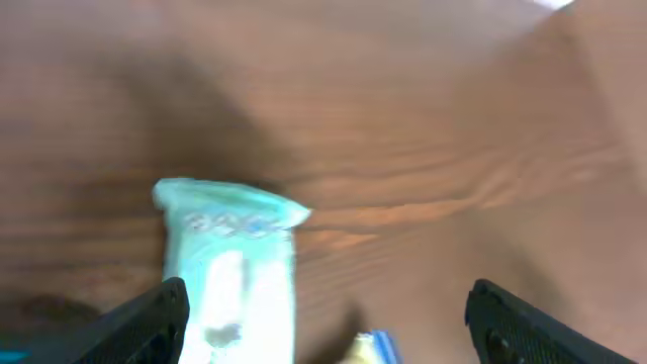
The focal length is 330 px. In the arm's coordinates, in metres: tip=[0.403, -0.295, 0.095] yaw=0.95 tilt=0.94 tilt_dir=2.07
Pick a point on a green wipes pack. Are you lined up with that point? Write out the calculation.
Green wipes pack: at (232, 268)
Spot straight below the gripper: (242, 300)
Error right in the picture ≈ -0.007 m
Error up in the picture ≈ 0.013 m
Picture right, in the arm's axes = (cos(yaw), sin(yaw)) = (cos(0.95), sin(0.95)) = (0.582, 0.813)
Picture up, in the arm's axes = (-sin(yaw), cos(yaw)) = (-0.813, 0.582)
Move = error right × picture right + error up × picture up = -0.007 × (0.582, 0.813) + 0.013 × (-0.813, 0.582) = (-0.015, 0.002) m
New position = tip + move = (0.403, -0.295) + (-0.015, 0.002) = (0.388, -0.293) m
Length of the move = √((-0.015)² + 0.002²) = 0.015 m
Lined up (within 0.02 m)? 0.015 < 0.02, so yes
